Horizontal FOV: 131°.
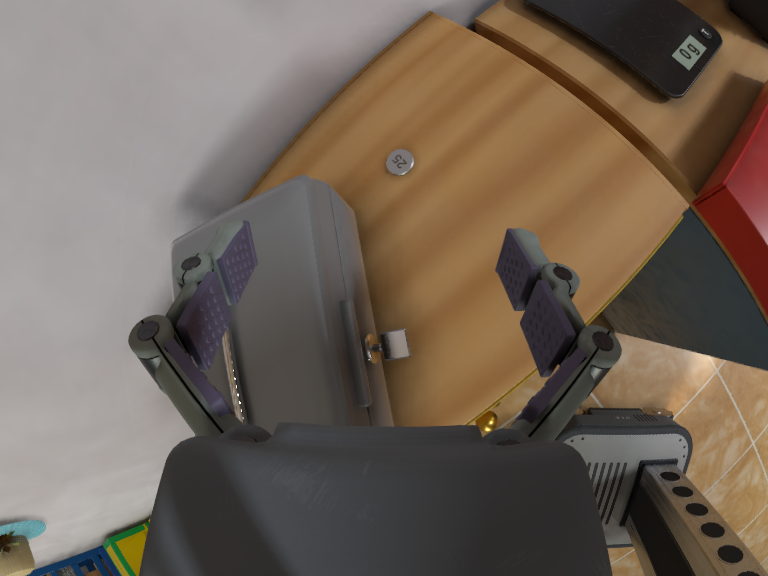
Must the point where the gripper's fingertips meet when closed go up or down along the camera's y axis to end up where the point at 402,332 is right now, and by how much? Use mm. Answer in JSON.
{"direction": "down", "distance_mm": 49}

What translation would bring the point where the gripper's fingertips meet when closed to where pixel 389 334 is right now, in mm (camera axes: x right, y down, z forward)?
(6, 51, 92)

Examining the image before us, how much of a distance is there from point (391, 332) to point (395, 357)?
18mm

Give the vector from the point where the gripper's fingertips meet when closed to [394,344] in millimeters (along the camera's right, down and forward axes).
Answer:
(10, 58, 90)

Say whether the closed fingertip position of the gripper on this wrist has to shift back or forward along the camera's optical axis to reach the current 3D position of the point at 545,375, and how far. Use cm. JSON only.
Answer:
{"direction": "back", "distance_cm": 3.8}

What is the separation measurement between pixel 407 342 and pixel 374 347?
2.4 centimetres

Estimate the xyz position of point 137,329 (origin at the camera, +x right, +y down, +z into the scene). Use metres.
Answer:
(-0.072, 0.012, 0.080)

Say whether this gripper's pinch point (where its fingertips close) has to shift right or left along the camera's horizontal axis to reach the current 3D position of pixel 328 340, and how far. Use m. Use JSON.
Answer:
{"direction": "left", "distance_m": 0.031}

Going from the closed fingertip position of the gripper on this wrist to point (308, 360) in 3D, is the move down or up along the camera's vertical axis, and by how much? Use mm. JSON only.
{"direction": "down", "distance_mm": 63}

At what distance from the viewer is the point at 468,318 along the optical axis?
0.804 feet

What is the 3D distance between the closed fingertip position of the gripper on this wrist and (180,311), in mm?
81

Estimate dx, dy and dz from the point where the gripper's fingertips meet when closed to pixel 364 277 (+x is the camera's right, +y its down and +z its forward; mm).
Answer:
(-13, 10, 130)

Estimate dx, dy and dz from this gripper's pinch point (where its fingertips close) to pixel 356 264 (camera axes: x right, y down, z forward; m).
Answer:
(-0.018, 0.001, 0.117)

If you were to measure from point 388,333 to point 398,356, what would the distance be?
0.017 meters

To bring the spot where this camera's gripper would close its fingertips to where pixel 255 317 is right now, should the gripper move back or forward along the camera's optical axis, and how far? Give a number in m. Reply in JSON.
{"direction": "forward", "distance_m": 0.076}

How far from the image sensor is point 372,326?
0.857 feet

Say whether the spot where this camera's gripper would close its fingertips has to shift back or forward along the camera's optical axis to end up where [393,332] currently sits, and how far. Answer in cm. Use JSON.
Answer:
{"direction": "forward", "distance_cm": 9.1}

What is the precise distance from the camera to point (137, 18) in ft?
0.413

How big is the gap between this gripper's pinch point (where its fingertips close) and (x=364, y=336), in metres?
0.109

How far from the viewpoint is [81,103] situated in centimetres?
14.1
